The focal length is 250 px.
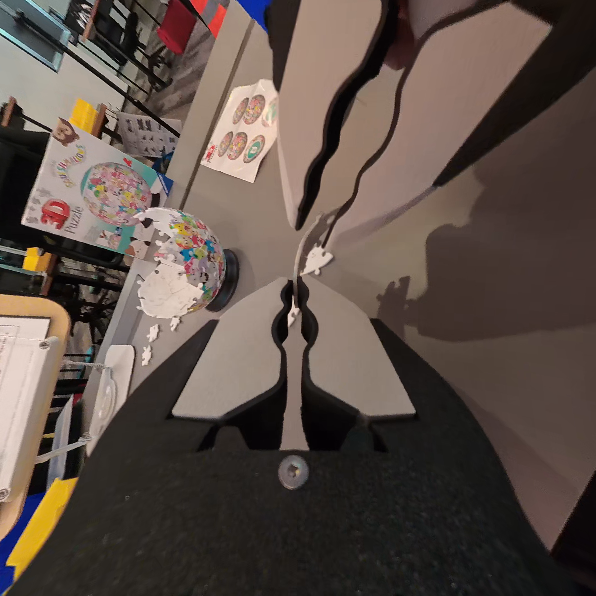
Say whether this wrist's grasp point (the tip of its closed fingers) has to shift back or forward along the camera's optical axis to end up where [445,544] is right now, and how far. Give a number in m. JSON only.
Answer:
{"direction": "back", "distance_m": 0.103}

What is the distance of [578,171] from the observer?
141 millimetres

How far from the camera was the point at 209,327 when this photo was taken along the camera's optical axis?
0.091 metres

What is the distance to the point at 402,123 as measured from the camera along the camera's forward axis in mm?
81

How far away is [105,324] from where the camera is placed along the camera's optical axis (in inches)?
103.20

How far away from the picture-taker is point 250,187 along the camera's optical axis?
1.160ft

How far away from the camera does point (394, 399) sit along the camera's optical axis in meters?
0.067

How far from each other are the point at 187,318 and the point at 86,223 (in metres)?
0.308

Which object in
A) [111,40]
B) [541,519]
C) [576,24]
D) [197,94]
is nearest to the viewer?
[576,24]

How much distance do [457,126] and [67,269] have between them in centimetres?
412.7

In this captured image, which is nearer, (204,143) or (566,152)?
(566,152)

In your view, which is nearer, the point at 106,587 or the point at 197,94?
the point at 106,587

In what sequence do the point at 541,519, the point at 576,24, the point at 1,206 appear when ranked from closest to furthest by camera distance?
the point at 576,24, the point at 541,519, the point at 1,206

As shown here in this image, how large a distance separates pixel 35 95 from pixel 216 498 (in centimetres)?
598.3

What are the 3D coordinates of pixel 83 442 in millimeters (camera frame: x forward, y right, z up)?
(477, -409, -275)

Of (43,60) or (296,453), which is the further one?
(43,60)

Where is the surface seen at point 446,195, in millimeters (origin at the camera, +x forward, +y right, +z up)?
(183, 109, 75)

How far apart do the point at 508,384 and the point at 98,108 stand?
2.455 metres

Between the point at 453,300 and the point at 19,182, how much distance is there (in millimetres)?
1789

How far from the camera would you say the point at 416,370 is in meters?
0.075

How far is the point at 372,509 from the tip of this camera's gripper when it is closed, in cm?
11.1

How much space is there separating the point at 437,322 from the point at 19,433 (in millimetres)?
527

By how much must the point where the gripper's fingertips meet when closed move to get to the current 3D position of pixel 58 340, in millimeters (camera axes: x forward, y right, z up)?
(253, -377, -77)

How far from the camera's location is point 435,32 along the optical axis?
0.068 meters

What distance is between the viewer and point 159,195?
0.548m

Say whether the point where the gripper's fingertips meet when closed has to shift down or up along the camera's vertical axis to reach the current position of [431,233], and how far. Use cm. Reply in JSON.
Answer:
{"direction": "up", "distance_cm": 3.8}

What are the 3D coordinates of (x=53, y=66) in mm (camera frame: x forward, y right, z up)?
(1228, -1200, 1138)
